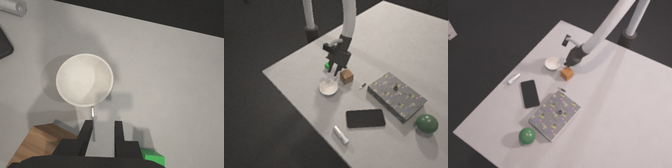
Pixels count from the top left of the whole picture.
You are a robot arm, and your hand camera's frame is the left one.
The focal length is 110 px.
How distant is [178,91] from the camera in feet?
0.613

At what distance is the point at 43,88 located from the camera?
166 millimetres

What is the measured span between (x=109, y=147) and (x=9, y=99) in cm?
16.3

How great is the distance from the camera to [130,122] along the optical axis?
0.538 ft

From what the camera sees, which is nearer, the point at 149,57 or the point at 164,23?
the point at 149,57

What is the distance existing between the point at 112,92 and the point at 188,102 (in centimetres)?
13.3

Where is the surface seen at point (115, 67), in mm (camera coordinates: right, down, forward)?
(6, -29, 188)

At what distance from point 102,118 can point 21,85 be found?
134 mm

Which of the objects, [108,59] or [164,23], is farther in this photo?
[164,23]

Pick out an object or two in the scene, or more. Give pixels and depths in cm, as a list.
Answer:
- cube [40, 142]: 10.6 cm
- bowl [84, 80]: 17.2 cm

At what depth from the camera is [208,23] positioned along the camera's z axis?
1.252 m

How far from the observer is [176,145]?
0.161 meters

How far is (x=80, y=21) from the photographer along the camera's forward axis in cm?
20.9

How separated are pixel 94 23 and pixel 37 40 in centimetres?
11.0

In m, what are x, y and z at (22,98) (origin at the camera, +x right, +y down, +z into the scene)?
(-0.133, 0.021, 0.159)

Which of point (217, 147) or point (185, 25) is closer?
point (217, 147)

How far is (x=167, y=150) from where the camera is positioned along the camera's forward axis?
15.8 cm

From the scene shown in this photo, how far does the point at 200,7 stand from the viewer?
1316 mm
